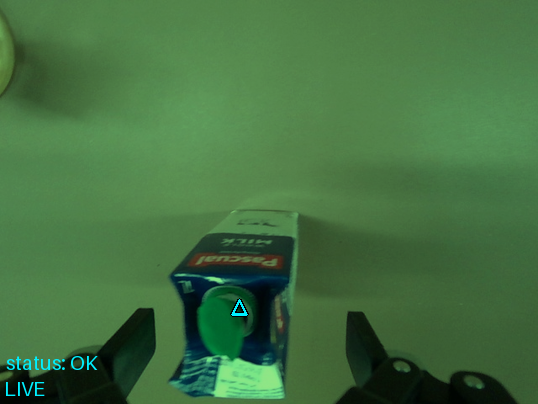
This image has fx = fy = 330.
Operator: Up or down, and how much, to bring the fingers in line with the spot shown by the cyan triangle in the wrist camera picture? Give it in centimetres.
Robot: Up: 0.6 centimeters
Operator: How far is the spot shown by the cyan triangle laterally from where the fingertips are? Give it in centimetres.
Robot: Left: 0.7 centimeters
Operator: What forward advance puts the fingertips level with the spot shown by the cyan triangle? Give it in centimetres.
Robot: 1.2 centimeters
